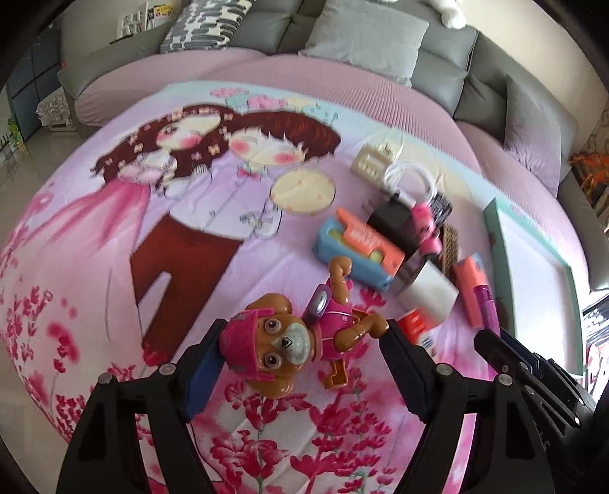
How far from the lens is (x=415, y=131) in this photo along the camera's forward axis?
39.0cm

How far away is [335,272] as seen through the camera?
4.74 inches

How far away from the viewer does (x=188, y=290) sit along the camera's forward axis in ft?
0.500

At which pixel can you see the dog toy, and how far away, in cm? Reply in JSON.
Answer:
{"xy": [289, 341], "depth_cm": 8.6}

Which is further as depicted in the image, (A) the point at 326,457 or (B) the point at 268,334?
(A) the point at 326,457

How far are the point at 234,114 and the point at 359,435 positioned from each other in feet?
1.239

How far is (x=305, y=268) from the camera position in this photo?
0.178m

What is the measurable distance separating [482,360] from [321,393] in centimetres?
16.2

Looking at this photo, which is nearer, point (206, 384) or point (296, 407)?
point (206, 384)

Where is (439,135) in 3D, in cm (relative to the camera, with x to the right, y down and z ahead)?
(30.9, -28.8, 40.7)

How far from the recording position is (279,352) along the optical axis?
0.085 metres

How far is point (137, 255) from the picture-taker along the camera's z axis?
0.155m

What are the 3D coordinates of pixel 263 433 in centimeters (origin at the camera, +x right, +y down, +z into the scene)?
(-2.5, 10.5, 11.3)

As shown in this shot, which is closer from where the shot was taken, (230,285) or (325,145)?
(230,285)

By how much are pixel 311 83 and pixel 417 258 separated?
0.456 meters

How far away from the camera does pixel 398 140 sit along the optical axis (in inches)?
12.37

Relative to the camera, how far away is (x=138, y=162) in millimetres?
203

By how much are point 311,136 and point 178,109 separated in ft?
0.703
